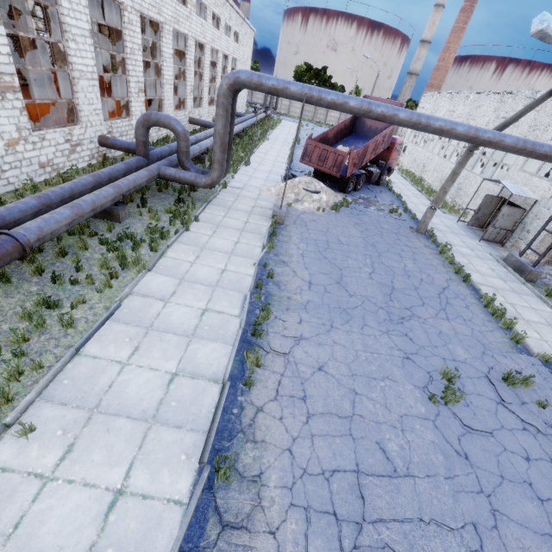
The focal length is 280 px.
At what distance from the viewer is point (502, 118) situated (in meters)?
18.9

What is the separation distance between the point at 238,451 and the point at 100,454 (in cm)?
213

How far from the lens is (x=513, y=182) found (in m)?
16.8

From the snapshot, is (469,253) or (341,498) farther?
(469,253)

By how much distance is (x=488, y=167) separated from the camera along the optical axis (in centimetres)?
2861

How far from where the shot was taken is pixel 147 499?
3.95 meters

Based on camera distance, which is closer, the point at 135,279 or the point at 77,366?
the point at 77,366

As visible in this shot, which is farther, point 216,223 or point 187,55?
point 187,55

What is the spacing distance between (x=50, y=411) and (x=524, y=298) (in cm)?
1583

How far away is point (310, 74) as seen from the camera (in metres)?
58.8

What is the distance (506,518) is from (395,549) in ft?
7.44

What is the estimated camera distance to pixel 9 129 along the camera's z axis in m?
9.79

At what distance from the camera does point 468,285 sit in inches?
454

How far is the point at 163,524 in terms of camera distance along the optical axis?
3775 mm

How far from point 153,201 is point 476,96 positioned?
2643 centimetres

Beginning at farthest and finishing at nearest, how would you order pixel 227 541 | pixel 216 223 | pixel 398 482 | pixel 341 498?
pixel 216 223 > pixel 398 482 > pixel 341 498 > pixel 227 541

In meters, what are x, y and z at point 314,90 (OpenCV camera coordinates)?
(1.38, -6.69, 9.93)

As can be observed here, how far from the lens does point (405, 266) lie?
38.8 ft

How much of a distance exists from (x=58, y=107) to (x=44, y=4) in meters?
4.80

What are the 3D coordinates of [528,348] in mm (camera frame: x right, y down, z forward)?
(7898, 2255, 8641)

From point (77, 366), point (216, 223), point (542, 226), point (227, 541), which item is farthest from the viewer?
point (542, 226)

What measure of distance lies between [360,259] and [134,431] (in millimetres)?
9610

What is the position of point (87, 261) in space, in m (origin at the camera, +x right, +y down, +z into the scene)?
(-5.40, -0.41, 7.91)
